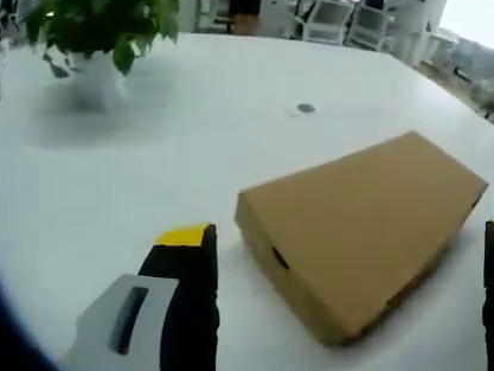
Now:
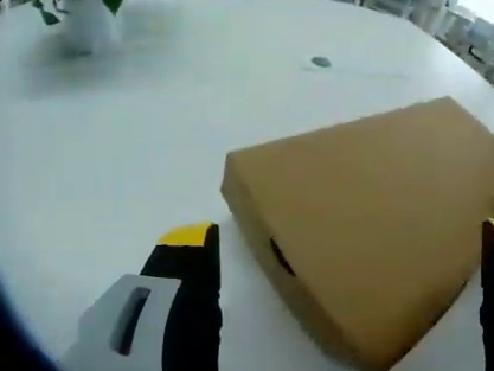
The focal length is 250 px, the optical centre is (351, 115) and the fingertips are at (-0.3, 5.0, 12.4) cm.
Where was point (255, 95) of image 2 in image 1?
[252, 142]
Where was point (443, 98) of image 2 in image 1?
[410, 133]
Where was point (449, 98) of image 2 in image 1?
[414, 132]
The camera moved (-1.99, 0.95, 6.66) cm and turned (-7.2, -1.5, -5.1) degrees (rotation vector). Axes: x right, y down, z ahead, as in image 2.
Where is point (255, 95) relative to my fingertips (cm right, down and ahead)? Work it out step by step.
Same point in image 1: (252, 142)
Lens distortion: small
With the camera's turn undone = (252, 142) rotated by (7.2, 1.5, 5.1) degrees = (259, 102)
Shift in y = 102 - 95 = 7 px, too small to triangulate
Estimated depth ≈ 33.9 cm
Right of the camera ≈ -13.8 cm
Down from the camera ≈ -2.8 cm
Offset = (right, down, depth) - fingertips = (-13.8, -2.8, 33.9) - (-0.3, 5.0, 12.4) = (-13.5, -7.8, 21.5) cm
Between the fingers? no
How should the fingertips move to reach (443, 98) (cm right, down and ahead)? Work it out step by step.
Same point in image 1: (410, 133)
Lens distortion: too large to triangulate
Estimated depth ≈ 31.2 cm
Right of the camera ≈ 12.0 cm
Down from the camera ≈ -2.1 cm
Offset = (right, down, depth) - fingertips = (12.0, -2.1, 31.2) - (-0.3, 5.0, 12.4) = (12.3, -7.1, 18.8) cm
Between the fingers? no
